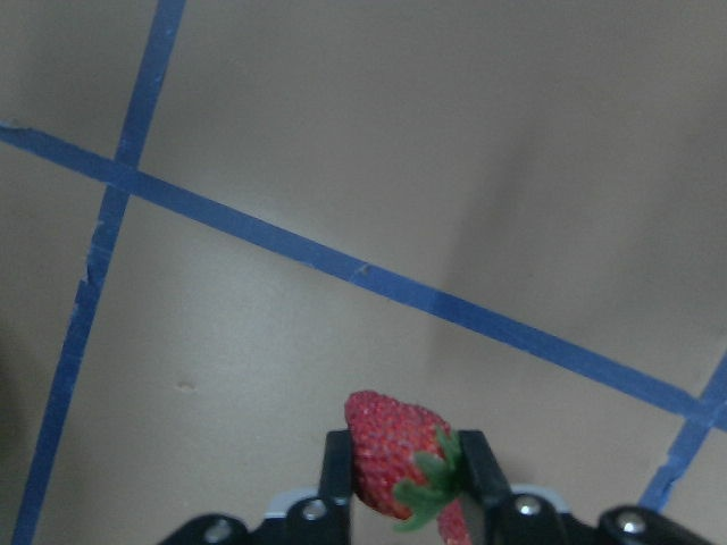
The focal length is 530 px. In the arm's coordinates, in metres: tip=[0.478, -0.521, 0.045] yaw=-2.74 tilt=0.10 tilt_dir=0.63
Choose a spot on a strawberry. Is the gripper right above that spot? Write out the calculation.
Strawberry: pixel (407, 453)
Where the gripper would land: (409, 405)
Error right in the picture ≈ 0.002 m
Error up in the picture ≈ 0.023 m (measured parallel to the ground, though from here the point appears below the landing spot)
Picture right, in the arm's axes = (cos(yaw), sin(yaw)) = (cos(-2.74), sin(-2.74)) = (-0.920, -0.391)
Picture up, in the arm's axes = (-sin(yaw), cos(yaw)) = (0.391, -0.920)
Move = error right · picture right + error up · picture up = 0.002 · (-0.920, -0.391) + 0.023 · (0.391, -0.920) = (0.007, -0.022) m
New position = tip + move = (0.478, -0.521) + (0.007, -0.022) = (0.485, -0.543) m
Distance to move = √(0.007² + (-0.022)²) = 0.023 m
Lined up (within 0.02 m)? 0.023 ≥ 0.02, so no
